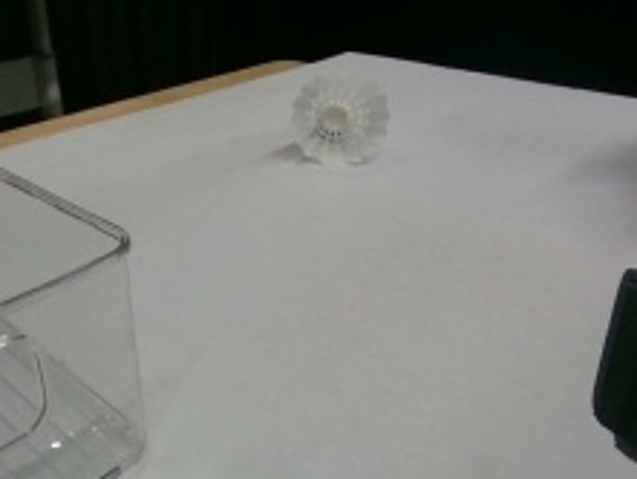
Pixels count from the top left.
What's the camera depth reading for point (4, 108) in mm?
1956 mm
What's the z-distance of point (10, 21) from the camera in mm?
1896 mm
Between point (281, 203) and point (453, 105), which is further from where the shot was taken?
point (453, 105)
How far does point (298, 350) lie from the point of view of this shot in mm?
252 mm
